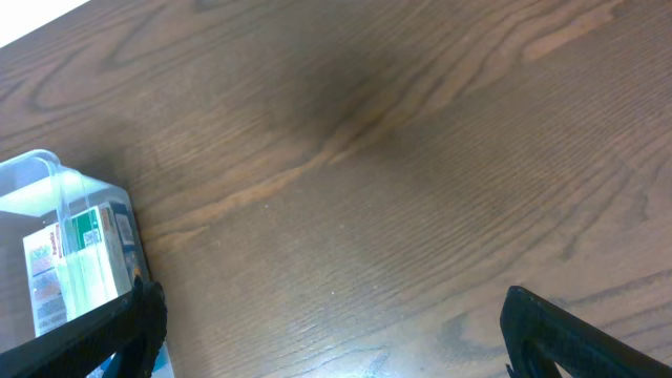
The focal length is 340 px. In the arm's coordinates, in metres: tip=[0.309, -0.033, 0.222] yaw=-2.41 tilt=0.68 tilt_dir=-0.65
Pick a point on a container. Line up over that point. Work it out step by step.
Container: pixel (70, 248)
Going straight down, the gripper lands at: (370, 283)
Error right in the image ~ -0.266 m
Error up in the image ~ 0.027 m
Image right, in the arm's axes = (cos(yaw), sin(yaw)) = (cos(-2.41), sin(-2.41)) = (-0.744, -0.668)
Image up, in the arm's axes = (-sin(yaw), cos(yaw)) = (0.668, -0.744)
Move = error right * image right + error up * image up = -0.266 * (-0.744, -0.668) + 0.027 * (0.668, -0.744) = (0.216, 0.158) m
Goal = tip + move = (0.309, -0.033) + (0.216, 0.158) = (0.525, 0.125) m
Length of the move = sqrt(0.216**2 + 0.158**2) = 0.268 m
Lined up before moving (within 0.02 m)? 0.268 >= 0.02, so no
